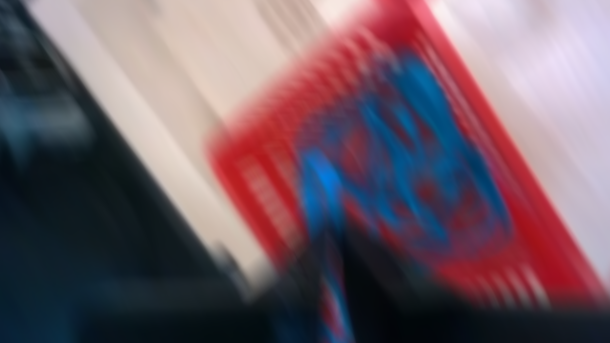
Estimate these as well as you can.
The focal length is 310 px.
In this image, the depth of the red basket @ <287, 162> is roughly 7 inches.
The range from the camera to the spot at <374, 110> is 6 inches.
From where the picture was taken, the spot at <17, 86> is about 9 inches away.
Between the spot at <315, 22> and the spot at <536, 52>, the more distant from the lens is the spot at <315, 22>.
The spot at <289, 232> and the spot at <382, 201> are 2 inches apart.
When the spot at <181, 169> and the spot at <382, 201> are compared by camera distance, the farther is the spot at <181, 169>.
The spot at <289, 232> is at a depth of 7 inches.
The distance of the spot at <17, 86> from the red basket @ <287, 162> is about 8 inches.
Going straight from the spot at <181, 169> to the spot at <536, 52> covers 9 inches.
